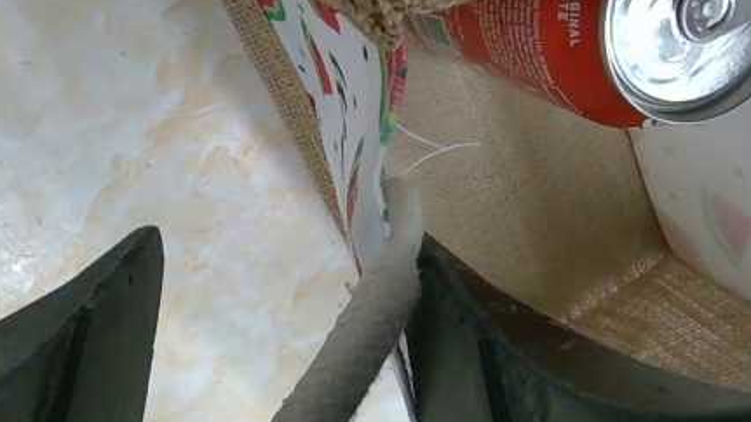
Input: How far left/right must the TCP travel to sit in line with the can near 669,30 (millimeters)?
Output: 83 millimeters right.
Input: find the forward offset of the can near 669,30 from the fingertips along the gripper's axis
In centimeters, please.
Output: 3 centimeters.
